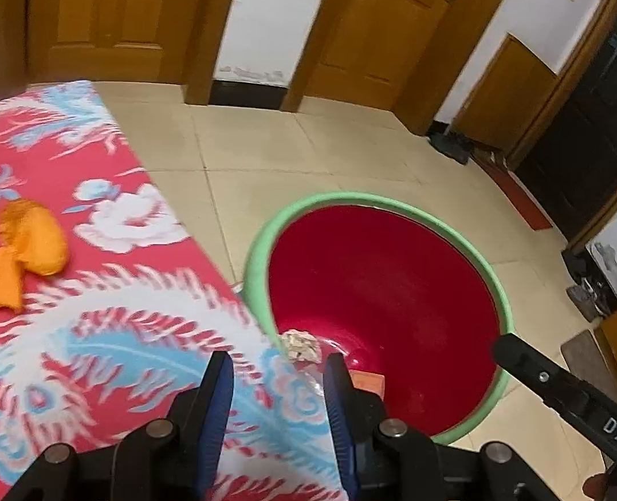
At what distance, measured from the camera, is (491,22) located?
1472 mm

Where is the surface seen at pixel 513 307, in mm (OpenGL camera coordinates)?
(851, -220, -1271)

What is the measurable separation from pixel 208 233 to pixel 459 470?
0.95 metres

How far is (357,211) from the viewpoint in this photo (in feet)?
1.14

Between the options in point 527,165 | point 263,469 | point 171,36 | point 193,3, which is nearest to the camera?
point 263,469

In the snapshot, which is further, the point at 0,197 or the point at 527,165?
the point at 527,165

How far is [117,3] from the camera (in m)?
1.05

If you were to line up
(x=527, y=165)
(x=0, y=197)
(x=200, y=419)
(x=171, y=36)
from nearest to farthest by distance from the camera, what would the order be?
(x=200, y=419) → (x=0, y=197) → (x=171, y=36) → (x=527, y=165)

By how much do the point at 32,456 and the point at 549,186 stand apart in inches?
114.40

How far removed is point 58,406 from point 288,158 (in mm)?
1291

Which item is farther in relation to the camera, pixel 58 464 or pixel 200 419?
pixel 200 419

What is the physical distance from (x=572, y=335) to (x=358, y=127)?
152.8 centimetres

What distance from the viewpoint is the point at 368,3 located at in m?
1.45

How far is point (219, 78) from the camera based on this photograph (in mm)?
1344

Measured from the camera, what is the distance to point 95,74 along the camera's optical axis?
1254mm

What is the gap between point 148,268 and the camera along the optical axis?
184 mm

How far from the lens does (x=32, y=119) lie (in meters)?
0.23

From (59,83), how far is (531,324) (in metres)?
2.35

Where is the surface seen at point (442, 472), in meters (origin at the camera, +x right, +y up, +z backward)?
(0.030, -0.046, -0.060)

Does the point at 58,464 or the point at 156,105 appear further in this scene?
the point at 156,105

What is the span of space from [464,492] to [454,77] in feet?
6.96

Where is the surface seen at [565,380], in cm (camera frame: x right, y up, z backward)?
(12.2, -5.7, -12.4)

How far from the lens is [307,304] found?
0.45 metres
